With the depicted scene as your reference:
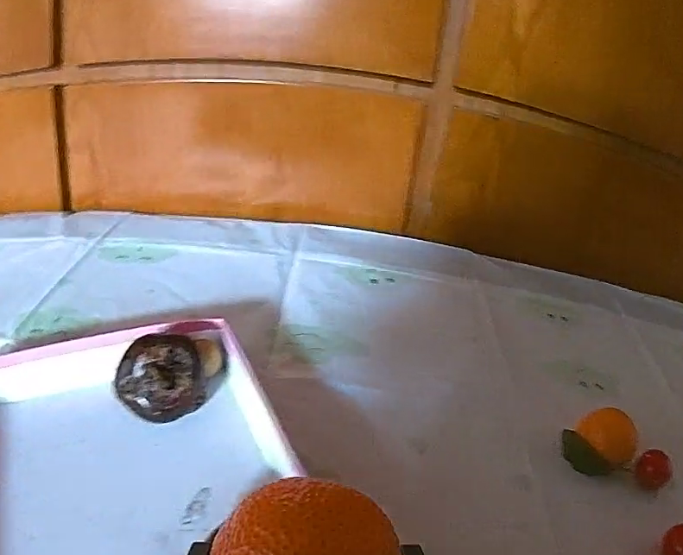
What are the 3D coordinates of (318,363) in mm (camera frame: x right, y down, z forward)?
(-15, 55, 333)

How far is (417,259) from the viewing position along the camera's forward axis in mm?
502

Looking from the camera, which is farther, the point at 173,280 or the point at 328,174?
the point at 328,174

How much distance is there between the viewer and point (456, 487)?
25.8cm

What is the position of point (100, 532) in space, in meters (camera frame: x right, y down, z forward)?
(-0.107, 0.108, 0.196)

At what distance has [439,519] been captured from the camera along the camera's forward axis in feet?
0.775

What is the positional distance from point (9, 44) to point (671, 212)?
0.743 metres

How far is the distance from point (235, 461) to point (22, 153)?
467 millimetres

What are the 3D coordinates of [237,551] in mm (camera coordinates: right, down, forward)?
(-19, 50, 87)

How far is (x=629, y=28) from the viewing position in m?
0.444

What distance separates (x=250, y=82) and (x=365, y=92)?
0.109 metres

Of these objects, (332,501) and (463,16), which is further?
(463,16)

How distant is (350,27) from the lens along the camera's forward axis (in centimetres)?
46.6

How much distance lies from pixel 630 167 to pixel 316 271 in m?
0.364

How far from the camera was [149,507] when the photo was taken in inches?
8.38

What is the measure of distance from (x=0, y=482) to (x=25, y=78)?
0.452 metres

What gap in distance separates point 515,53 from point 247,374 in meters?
0.404

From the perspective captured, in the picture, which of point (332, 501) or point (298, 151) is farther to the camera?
point (298, 151)

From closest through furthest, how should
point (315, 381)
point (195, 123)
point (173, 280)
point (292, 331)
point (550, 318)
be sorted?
point (315, 381)
point (292, 331)
point (173, 280)
point (550, 318)
point (195, 123)

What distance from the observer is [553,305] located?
1.557 feet

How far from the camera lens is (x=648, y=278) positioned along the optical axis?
0.569 m

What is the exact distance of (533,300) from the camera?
47.2 cm

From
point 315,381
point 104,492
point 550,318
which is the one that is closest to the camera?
point 104,492
